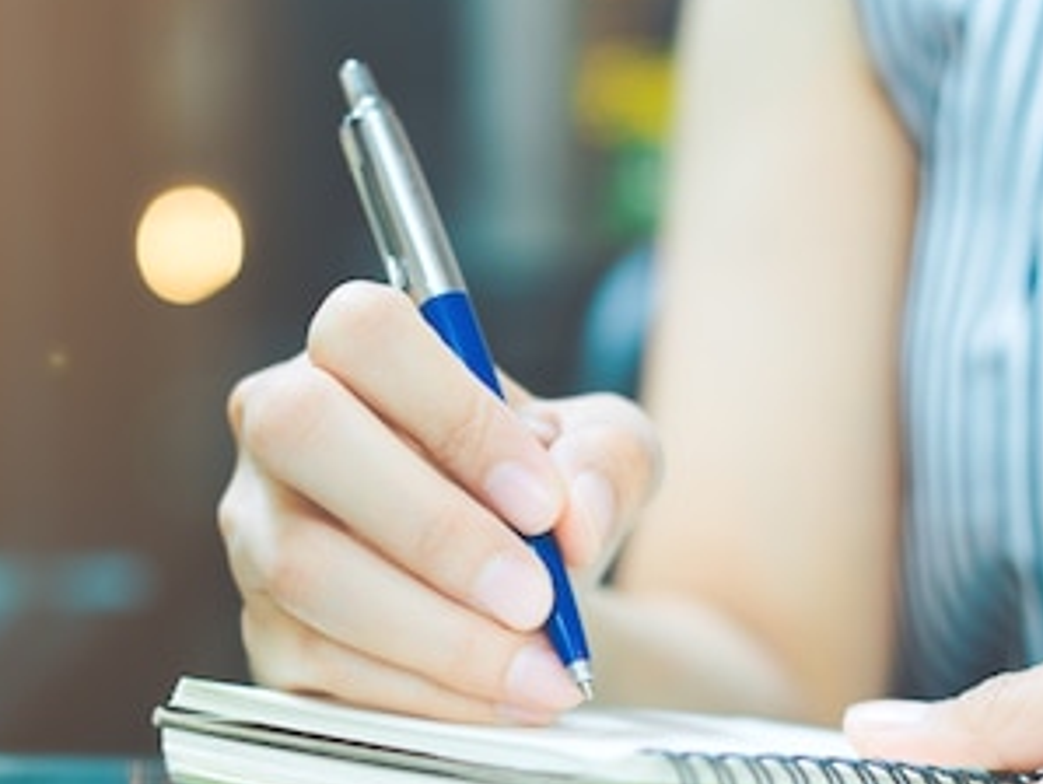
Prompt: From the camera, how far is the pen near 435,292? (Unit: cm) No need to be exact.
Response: about 68 centimetres

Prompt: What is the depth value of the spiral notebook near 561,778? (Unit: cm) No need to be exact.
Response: about 60 centimetres

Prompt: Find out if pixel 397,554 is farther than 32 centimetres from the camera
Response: yes

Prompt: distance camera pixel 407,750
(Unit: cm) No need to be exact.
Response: about 63 centimetres

